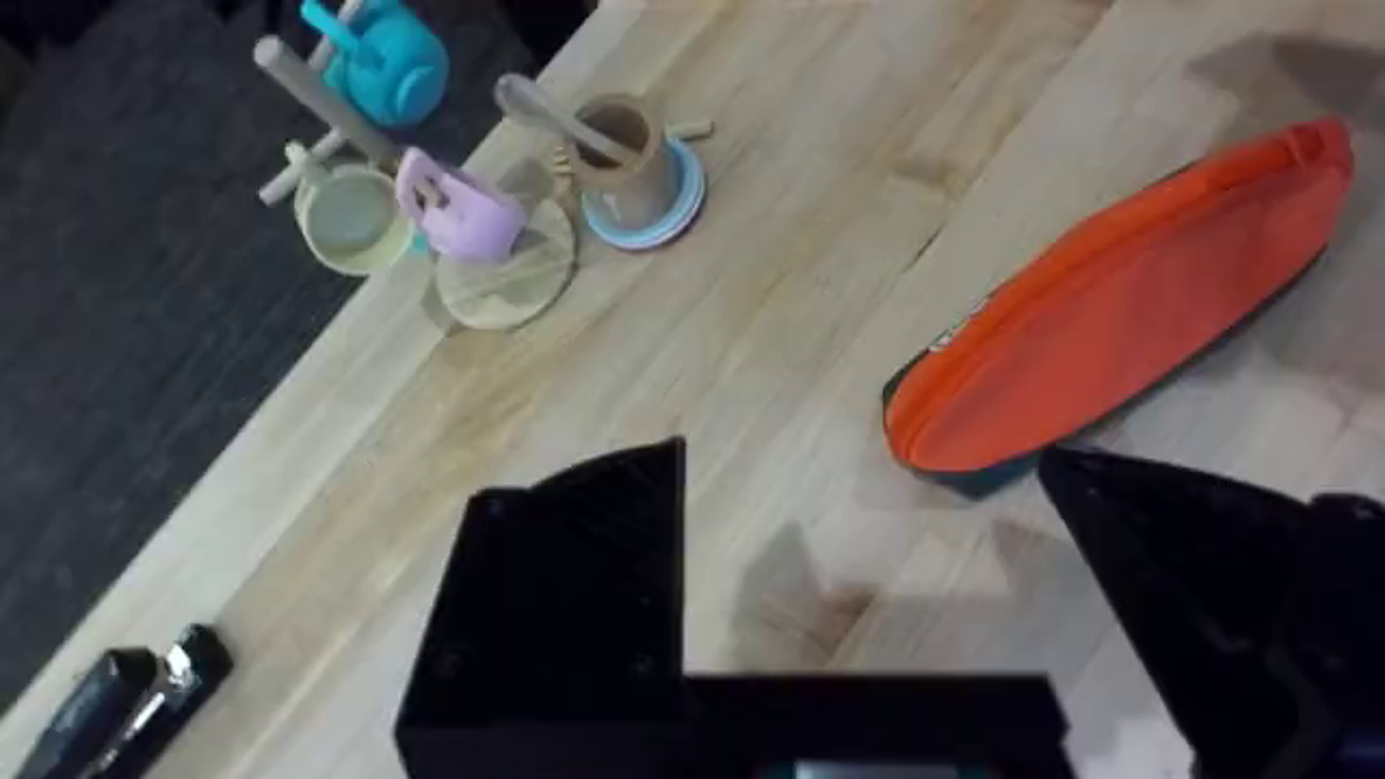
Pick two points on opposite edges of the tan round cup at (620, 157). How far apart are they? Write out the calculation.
True span ≈ 7.6 cm
Endpoints: (599, 99), (645, 225)
Span in the image = √((645 - 599)² + (225 - 99)²) = 134 px
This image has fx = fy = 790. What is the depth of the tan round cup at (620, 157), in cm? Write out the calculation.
Depth = focal length · true span / span in the image = 790 · 7.6 / 134 = 44.8 cm
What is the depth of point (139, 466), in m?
1.820
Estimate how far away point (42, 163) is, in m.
2.299
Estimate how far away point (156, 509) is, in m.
1.764
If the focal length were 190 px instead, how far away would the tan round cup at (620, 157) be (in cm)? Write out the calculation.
Depth = focal length · true span / span in the image = 190 · 7.6 / 134 = 10.8 cm
